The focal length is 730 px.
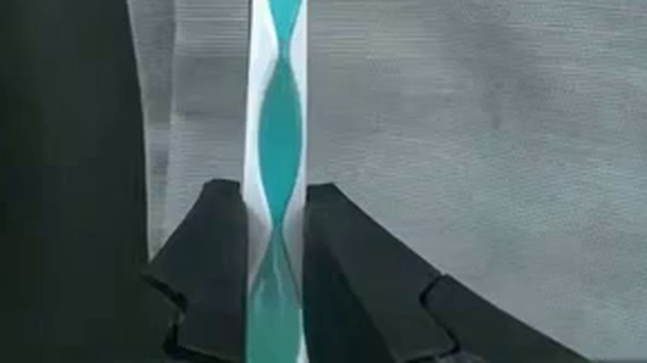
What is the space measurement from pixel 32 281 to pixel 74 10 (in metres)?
0.063

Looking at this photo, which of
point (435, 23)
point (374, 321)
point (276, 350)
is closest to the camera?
point (374, 321)

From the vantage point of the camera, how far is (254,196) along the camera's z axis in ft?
0.333

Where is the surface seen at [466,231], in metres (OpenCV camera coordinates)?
(0.028, 0.010, 0.154)

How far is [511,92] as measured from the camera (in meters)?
0.144

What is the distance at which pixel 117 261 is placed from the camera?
0.157m

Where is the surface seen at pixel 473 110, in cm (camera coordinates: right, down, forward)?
(2.8, -1.4, 14.6)

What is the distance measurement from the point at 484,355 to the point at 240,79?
0.299 feet

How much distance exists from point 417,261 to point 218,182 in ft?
0.111

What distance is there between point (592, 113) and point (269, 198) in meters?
0.072

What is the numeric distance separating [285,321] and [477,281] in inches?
2.64

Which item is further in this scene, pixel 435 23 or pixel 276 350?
pixel 435 23

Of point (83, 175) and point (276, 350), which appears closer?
point (276, 350)

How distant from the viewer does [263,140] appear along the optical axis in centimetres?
10.4

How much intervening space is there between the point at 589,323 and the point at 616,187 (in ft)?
0.094

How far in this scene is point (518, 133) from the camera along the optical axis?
0.481 ft

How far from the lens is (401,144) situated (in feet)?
0.489

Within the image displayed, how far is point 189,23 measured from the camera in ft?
0.463

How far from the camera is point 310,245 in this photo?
3.62 inches

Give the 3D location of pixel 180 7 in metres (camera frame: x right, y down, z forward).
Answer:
(-0.029, -0.034, 0.140)

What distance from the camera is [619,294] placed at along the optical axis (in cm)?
15.5

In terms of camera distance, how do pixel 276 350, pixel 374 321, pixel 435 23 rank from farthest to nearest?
pixel 435 23 → pixel 276 350 → pixel 374 321

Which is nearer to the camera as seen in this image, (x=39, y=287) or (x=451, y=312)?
(x=451, y=312)
